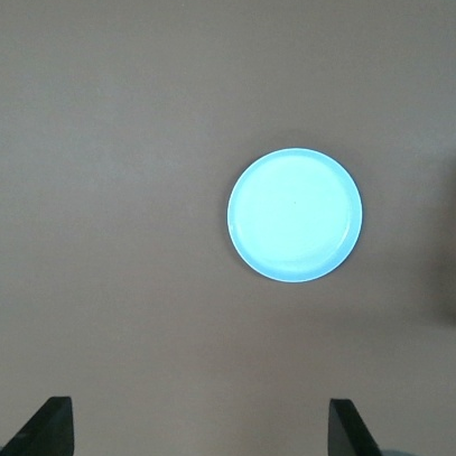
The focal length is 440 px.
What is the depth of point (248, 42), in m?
0.593
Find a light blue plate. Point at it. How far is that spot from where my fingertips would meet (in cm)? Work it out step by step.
Where the fingertips would meet: at (200, 423), depth ≈ 16.4 cm
Light blue plate: at (295, 215), depth ≈ 61.6 cm
Ahead = object depth - fingertip depth = 61.6 - 16.4 = 45.2 cm
Right of the fingertips ≈ 10.6 cm
Down from the fingertips ≈ -12.4 cm
Distance = sqrt(ahead^2 + right^2 + down^2) = sqrt(45.2^2 + 10.6^2 + (-12.4)^2) = 48.1 cm
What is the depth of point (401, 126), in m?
0.596
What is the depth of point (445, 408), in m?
0.648
